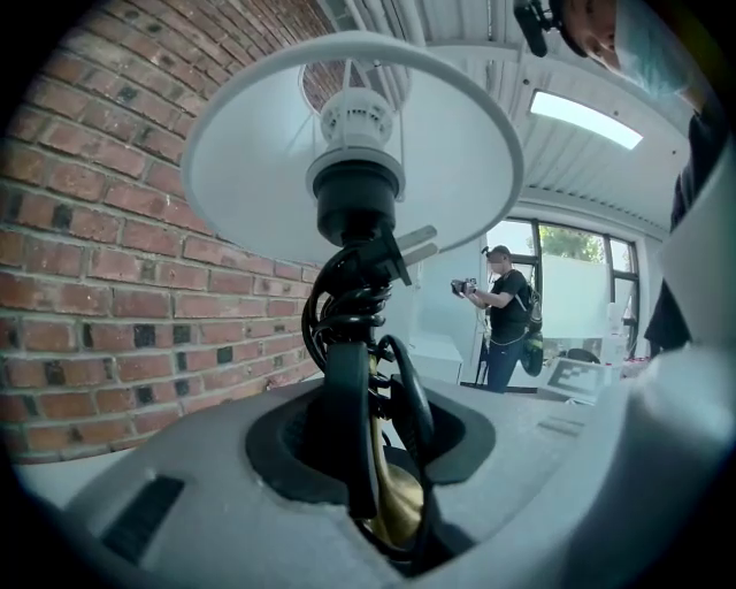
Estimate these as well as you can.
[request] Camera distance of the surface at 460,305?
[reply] ~216.7 centimeters
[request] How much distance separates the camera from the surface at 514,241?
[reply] ~225.9 centimeters
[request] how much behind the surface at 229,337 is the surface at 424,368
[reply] ~72.5 centimeters
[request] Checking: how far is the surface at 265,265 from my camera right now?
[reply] ~44.0 centimeters
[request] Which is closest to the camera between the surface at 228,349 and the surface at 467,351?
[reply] the surface at 228,349
